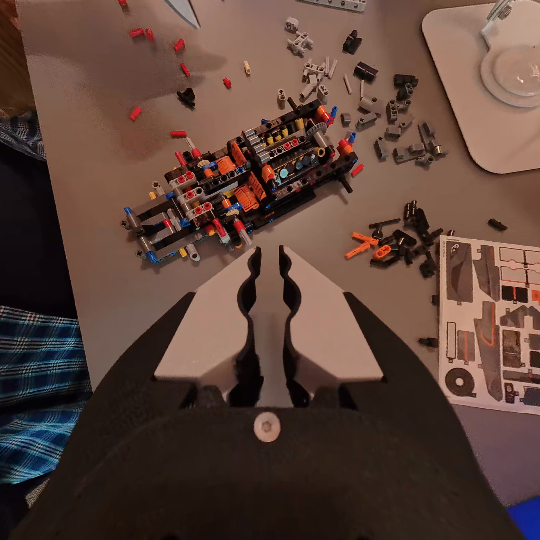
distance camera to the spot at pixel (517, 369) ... 20 cm.
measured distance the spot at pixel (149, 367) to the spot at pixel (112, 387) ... 1 cm.
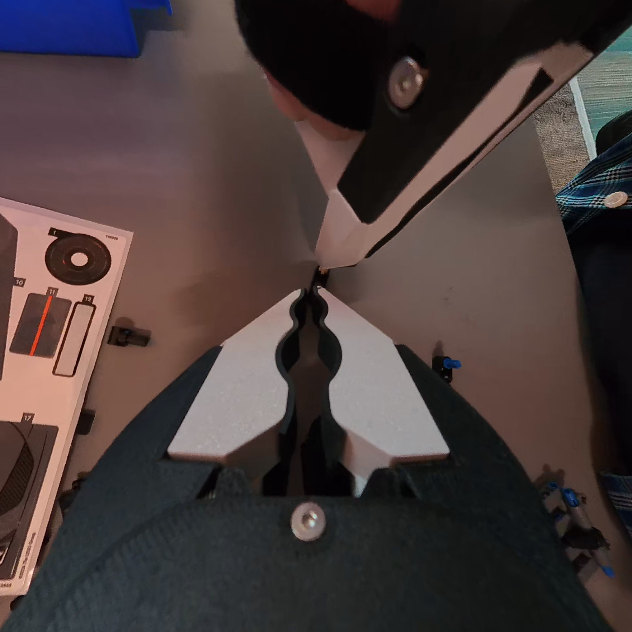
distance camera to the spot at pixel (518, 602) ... 4 cm.
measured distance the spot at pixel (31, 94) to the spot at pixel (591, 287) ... 35 cm.
